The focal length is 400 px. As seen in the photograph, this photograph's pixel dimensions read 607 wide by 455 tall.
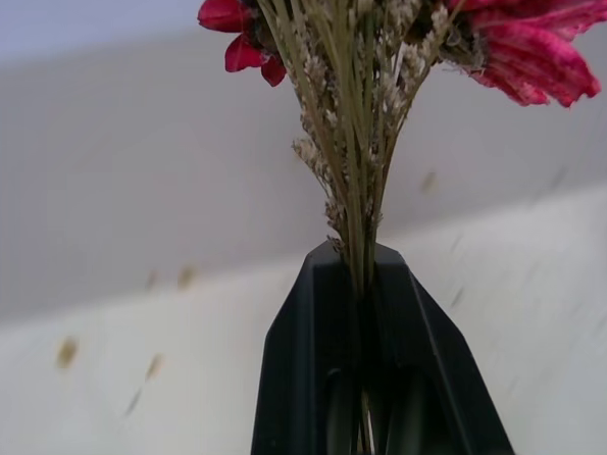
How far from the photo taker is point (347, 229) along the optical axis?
77 mm

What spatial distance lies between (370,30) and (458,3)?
17 millimetres

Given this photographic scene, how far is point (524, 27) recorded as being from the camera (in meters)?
0.08

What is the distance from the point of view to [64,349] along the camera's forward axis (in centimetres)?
26.2

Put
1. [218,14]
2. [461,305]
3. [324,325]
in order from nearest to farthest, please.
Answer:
[324,325] < [218,14] < [461,305]

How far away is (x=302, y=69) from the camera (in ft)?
0.25

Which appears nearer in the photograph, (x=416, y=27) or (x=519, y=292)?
(x=416, y=27)

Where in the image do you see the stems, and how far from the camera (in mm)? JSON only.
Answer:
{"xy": [356, 222], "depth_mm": 76}

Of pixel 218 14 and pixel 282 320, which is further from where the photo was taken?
pixel 218 14

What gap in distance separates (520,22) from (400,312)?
0.203 feet

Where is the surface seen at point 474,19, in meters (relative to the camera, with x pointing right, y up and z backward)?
(0.034, 0.041, -0.079)

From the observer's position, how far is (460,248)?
11.15 inches

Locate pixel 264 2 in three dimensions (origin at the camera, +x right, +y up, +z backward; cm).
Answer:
(-0.8, 4.5, -7.9)

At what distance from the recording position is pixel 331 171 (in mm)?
77

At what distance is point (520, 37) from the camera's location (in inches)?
3.12

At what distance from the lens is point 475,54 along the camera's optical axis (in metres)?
0.08

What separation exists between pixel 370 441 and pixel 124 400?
0.21 meters

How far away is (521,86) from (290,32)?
52 millimetres
